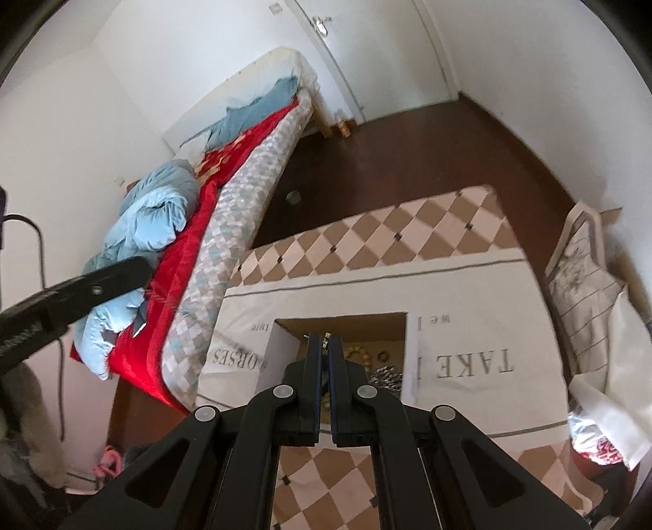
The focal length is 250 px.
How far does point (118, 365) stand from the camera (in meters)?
0.58

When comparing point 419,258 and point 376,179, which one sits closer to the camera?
point 419,258

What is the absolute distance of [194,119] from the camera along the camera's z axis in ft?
5.85

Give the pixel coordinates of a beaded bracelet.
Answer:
[358,351]

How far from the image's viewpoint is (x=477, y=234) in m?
0.33

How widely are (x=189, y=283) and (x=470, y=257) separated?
0.63 meters

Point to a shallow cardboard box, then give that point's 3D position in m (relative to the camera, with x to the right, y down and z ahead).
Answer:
[391,322], at (0.075, 0.050, 0.269)

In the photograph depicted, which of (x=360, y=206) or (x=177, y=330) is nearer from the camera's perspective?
(x=177, y=330)

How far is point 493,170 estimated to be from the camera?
958 millimetres

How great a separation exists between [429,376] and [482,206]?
0.956 ft

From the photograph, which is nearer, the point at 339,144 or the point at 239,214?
the point at 239,214

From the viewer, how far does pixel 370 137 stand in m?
1.65

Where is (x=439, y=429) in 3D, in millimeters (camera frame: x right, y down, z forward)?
(34, 44, 58)

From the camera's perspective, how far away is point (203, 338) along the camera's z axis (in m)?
0.53

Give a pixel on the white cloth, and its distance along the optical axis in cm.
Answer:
[468,310], 28.1 cm

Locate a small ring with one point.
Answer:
[383, 355]

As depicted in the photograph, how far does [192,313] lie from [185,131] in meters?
2.26

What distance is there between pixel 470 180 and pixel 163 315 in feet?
4.35

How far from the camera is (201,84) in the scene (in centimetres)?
153.9

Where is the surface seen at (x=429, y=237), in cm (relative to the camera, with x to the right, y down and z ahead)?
(16.7, -6.3, 37.1)

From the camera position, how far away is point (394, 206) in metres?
0.45
